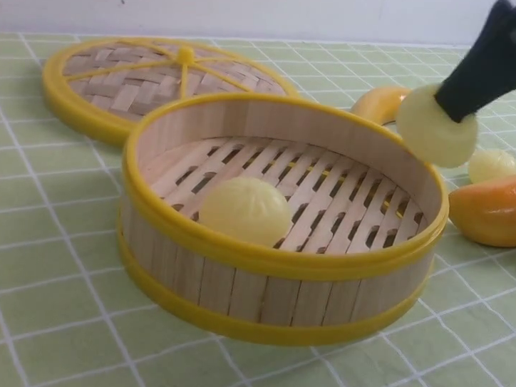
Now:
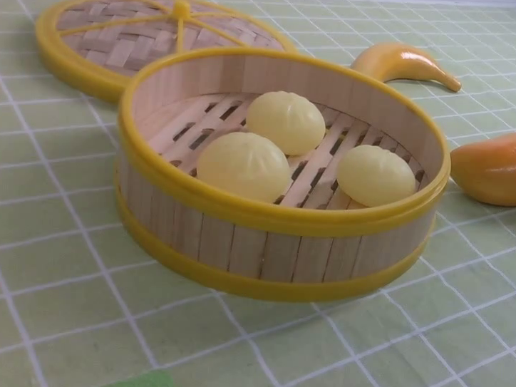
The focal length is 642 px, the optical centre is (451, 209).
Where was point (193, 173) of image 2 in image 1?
[195, 217]
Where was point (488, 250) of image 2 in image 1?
[486, 292]
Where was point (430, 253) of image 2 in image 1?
[429, 295]
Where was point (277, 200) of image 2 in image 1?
[277, 244]
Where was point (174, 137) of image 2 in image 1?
[177, 181]
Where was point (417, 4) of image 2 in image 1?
[416, 47]
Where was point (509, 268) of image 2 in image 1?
[507, 310]
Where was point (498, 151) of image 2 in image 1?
[496, 193]
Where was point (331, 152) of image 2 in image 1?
[331, 194]
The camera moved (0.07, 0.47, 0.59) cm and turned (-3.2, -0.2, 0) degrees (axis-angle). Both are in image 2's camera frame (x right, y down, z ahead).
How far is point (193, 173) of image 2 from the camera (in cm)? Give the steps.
Match in image 1: (195, 217)
Lens distortion: small
Corrected for the turn = (195, 217) rotated by (3.2, 0.2, 0) degrees = (197, 181)
Disparity in y = 181 - 173 = 8 px, too small to triangulate
Estimated depth ≈ 42.4 cm
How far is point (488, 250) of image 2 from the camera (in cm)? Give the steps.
Match in image 1: (486, 292)
Lens distortion: small
Corrected for the turn = (486, 292) rotated by (3.2, 0.2, 0) degrees = (488, 256)
Disparity in y = 256 - 250 = 6 px, too small to triangulate
Estimated depth ≈ 50.1 cm
